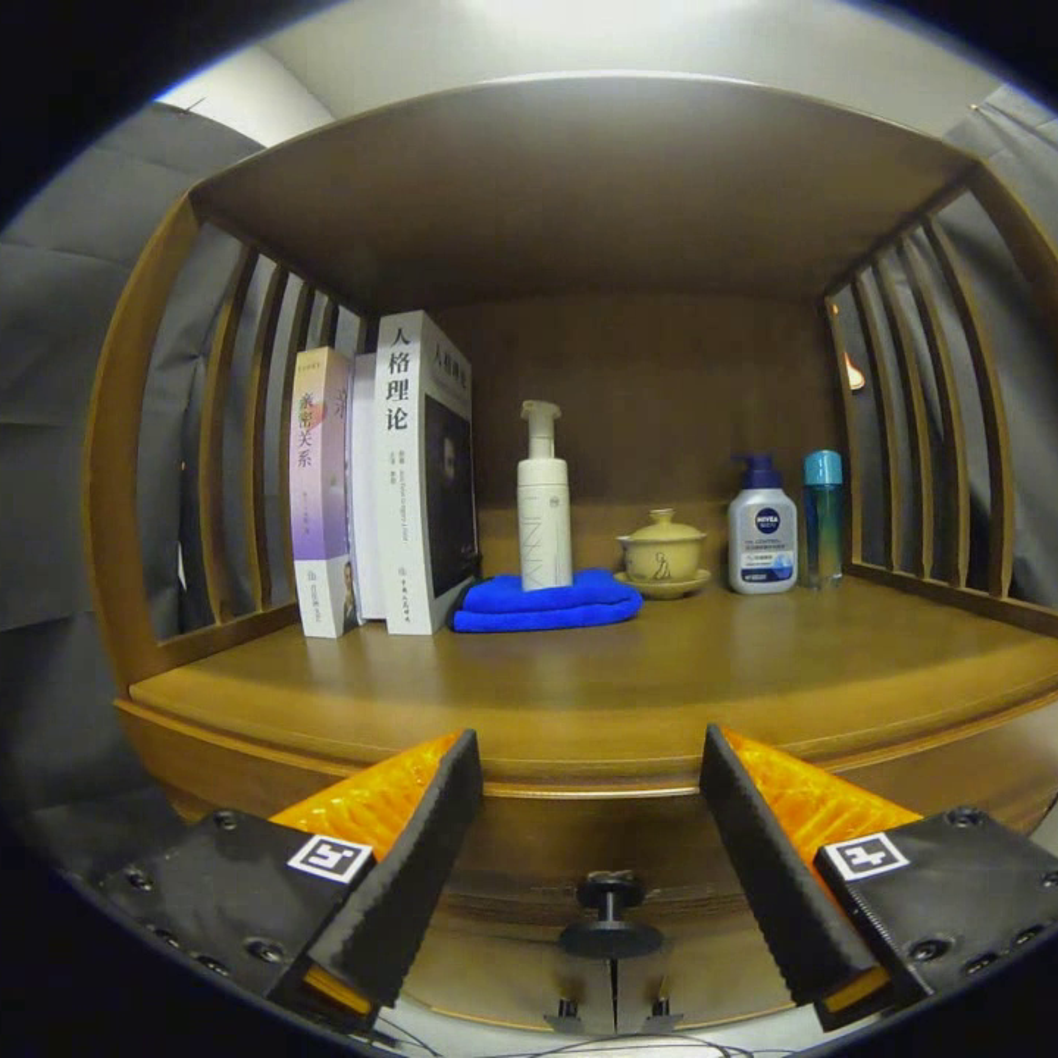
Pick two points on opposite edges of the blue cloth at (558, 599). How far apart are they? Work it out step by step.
Real size: about 12.6 cm
Edges: (459, 607), (638, 594)
Size in the image = sqrt((638 - 459)^2 + (607 - 594)^2) = 179 px
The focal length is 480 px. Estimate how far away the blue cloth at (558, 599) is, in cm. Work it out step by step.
Depth = focal length * real size / size in the image = 480 * 12.6 / 179 = 33.8 cm
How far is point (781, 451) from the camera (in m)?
0.483
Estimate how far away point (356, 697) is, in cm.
20.1
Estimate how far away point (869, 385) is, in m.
0.422
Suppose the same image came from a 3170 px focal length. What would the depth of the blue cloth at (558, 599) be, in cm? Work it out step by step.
Depth = focal length * real size / size in the image = 3170 * 12.6 / 179 = 223.1 cm
